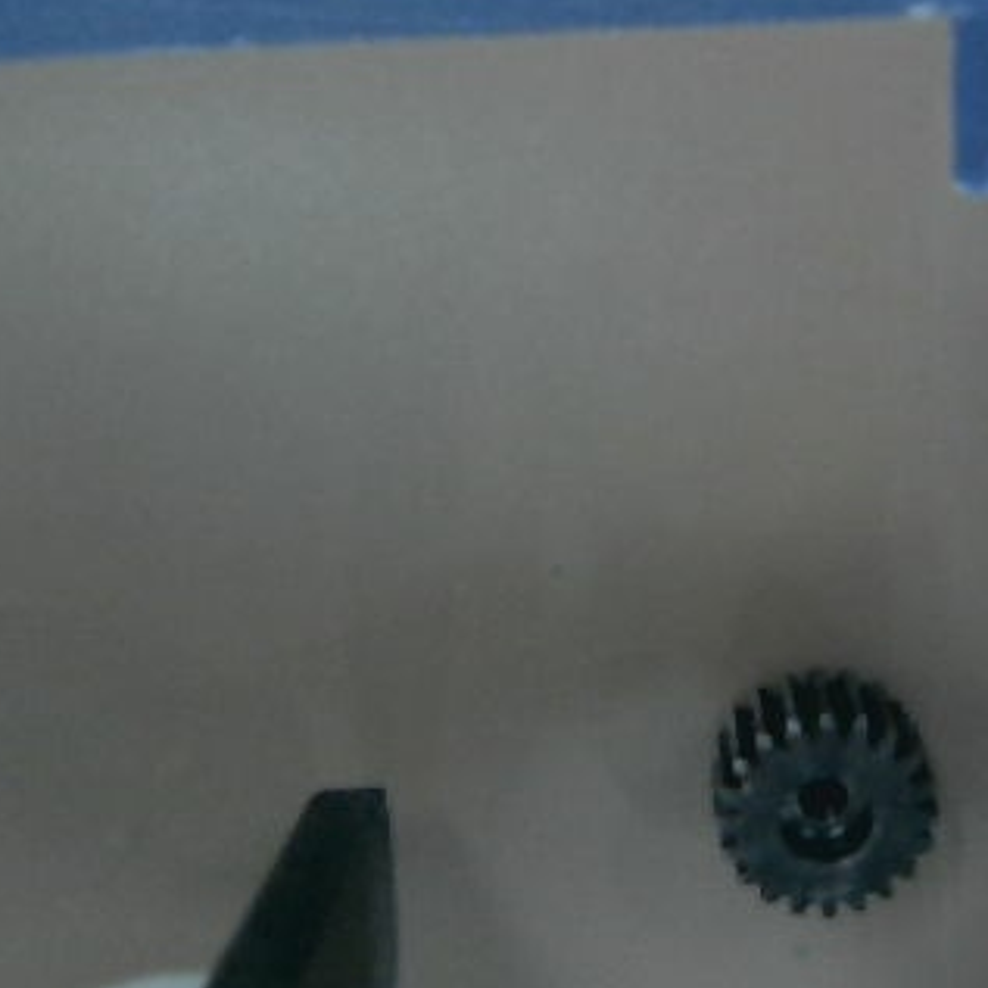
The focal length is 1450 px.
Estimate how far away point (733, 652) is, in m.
0.147
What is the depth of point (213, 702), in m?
0.145
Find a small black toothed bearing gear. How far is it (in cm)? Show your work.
Location: (827, 805)
Opposite edges: (799, 674), (846, 906)
Span in the image = √((846 − 799)² + (906 − 674)²) = 237 px
Physical span ≈ 2.3 cm
Distance = focal length × physical span / span in the image = 1450 × 2.3 / 237 = 14.1 cm
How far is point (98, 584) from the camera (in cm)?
14.2
